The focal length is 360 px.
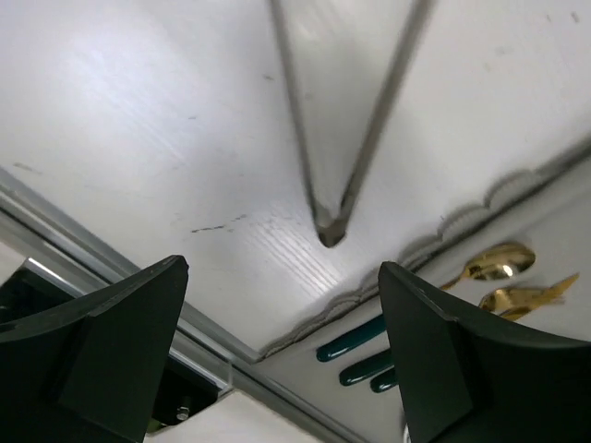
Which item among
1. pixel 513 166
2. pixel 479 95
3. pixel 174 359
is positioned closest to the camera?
pixel 479 95

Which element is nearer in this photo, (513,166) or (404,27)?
(404,27)

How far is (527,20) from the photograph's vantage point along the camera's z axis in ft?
0.628

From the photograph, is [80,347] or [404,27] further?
[404,27]

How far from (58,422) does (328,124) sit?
187mm

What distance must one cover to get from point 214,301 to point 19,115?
0.571 ft

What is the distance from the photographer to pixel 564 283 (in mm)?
283

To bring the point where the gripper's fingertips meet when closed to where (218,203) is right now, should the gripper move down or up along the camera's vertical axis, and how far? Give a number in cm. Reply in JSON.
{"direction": "up", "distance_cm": 3.1}

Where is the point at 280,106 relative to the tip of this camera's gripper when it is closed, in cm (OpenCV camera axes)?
(-0.3, -8.5, 6.0)

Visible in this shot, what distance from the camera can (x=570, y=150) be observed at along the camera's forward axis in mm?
229

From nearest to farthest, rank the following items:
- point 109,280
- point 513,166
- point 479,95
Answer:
point 479,95 → point 513,166 → point 109,280

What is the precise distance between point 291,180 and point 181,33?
0.336 feet

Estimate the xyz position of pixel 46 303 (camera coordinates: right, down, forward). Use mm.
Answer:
(-187, 59, 269)

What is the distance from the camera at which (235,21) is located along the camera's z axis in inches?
7.35

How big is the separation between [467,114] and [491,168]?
4.2 centimetres

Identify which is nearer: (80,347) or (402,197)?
(80,347)

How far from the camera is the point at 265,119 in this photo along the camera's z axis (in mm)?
213

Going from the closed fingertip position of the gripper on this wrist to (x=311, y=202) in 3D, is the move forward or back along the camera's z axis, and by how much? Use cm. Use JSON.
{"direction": "forward", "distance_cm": 9.3}

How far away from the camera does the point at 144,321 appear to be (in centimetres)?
11.0

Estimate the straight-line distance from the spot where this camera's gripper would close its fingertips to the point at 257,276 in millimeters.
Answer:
128

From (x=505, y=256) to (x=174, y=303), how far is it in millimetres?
227

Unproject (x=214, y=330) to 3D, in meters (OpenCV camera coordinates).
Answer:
(-0.067, 0.088, 0.302)

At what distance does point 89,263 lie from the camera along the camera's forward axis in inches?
10.41

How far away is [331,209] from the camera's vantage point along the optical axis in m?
0.246

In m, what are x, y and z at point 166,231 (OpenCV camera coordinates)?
(-0.089, 0.004, 0.250)

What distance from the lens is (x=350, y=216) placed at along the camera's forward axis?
24.9 cm

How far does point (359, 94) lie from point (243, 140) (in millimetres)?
73
